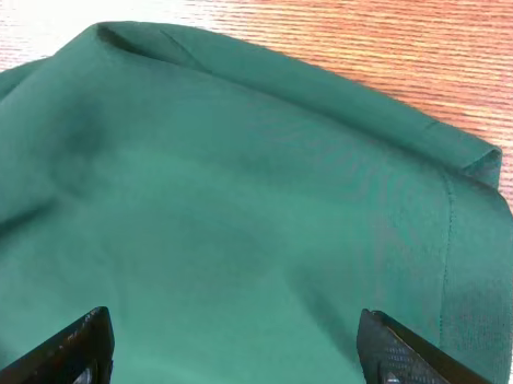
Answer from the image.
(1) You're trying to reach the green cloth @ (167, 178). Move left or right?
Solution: left
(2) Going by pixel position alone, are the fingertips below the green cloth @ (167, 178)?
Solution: yes
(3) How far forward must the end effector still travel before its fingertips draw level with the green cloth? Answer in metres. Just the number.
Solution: 0.102
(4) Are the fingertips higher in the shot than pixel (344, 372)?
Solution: yes
